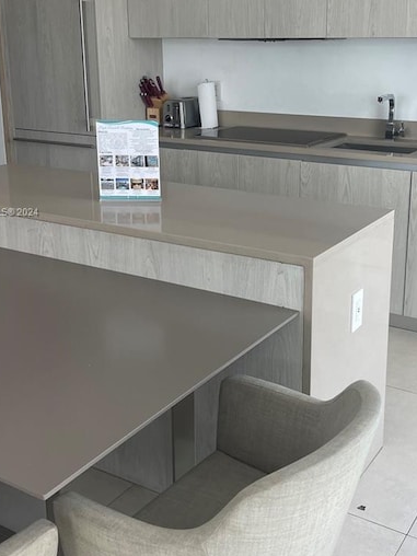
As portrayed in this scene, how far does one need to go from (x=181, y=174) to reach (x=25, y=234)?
1.77 m

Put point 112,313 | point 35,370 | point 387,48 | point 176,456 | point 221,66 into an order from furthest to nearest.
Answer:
point 221,66 > point 387,48 > point 176,456 > point 112,313 > point 35,370

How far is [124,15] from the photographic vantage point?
166 inches

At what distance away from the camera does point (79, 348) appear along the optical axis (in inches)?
65.9

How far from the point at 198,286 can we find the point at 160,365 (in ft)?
1.62

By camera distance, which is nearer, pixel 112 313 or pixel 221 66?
pixel 112 313

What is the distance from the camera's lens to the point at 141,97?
4.52 meters

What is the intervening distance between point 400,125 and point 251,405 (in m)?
2.57

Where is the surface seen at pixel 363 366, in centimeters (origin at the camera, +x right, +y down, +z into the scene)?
(51, 29, 226)

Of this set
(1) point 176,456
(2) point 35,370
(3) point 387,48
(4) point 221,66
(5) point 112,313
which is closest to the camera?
(2) point 35,370

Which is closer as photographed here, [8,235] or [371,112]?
[8,235]

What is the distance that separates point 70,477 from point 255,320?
0.74m

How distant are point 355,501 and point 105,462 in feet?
2.84

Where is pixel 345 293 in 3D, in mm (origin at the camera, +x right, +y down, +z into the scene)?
(404, 46, 2022)

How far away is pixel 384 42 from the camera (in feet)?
12.3

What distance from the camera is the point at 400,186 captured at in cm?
332

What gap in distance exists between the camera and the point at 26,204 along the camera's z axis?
241 centimetres

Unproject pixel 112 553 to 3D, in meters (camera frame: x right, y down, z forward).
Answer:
(-0.17, 0.48, 1.28)

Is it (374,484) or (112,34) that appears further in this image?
(112,34)

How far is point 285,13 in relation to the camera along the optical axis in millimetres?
3625

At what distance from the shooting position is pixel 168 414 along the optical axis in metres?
2.22

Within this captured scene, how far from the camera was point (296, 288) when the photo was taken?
185 centimetres

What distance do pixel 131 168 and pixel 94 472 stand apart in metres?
1.07
